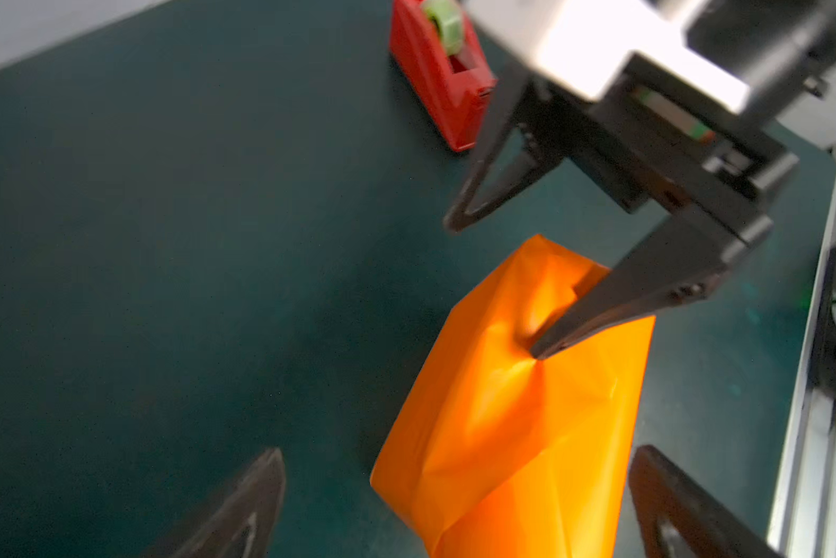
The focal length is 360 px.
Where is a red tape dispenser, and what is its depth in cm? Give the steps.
Pixel: (441, 65)
Edge pixels: (408, 81), (479, 43)
Apparent span = √((479 − 408)² + (81 − 43)²) = 81 px
Actual span ≈ 7.9 cm
Depth = focal length × actual span / apparent span = 360 × 7.9 / 81 = 35.1 cm
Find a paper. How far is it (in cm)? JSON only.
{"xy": [514, 428], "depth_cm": 13.8}
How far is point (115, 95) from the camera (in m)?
0.302
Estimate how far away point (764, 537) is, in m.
0.286
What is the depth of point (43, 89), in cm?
28.8
